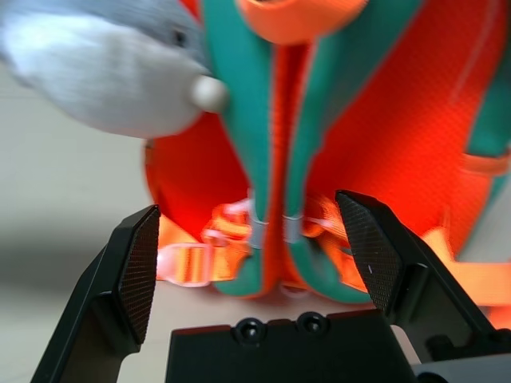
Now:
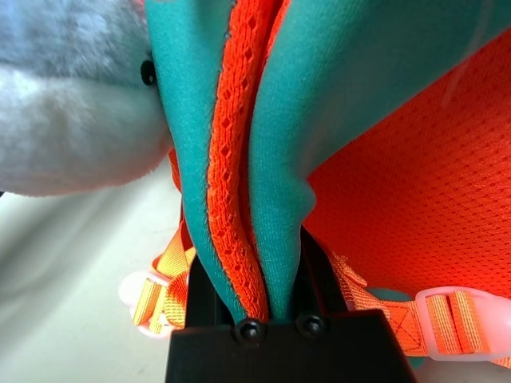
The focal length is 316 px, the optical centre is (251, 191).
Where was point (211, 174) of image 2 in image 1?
moved
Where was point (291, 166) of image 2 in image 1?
moved
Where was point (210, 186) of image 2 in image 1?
moved
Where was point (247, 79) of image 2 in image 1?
moved
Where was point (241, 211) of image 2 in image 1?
moved
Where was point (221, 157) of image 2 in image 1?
moved
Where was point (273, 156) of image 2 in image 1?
moved
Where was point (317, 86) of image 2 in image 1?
moved
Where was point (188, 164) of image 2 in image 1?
moved
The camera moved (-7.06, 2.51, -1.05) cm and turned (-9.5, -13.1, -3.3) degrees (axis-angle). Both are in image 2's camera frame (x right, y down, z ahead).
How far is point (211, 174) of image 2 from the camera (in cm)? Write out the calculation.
Match in image 1: it moved, so can't triangulate
Depth ~ 6.9 cm
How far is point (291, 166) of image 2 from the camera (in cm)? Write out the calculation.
Match in image 1: it moved, so can't triangulate
Depth ~ 7.0 cm
